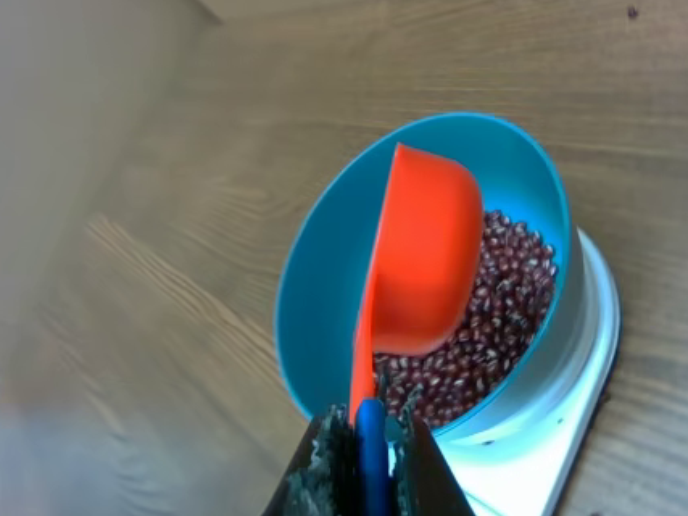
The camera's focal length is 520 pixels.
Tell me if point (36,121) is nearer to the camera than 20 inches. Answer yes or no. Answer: no
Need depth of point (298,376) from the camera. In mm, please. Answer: 274 millimetres, roughly.
